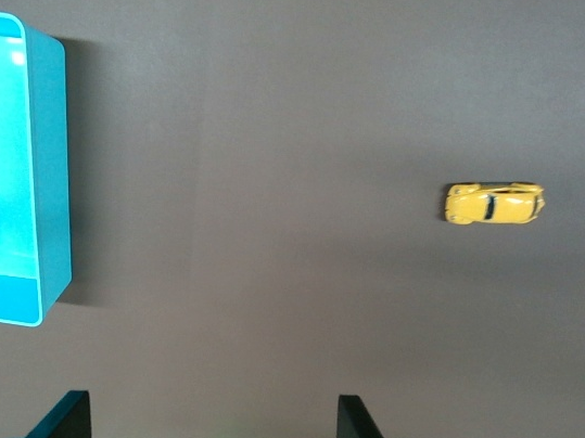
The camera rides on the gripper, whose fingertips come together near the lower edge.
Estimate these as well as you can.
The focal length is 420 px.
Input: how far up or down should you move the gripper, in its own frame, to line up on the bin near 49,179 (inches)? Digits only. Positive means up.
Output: 4.9
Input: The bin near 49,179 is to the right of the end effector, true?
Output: Nope
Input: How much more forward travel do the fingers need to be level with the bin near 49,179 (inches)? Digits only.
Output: 12.4
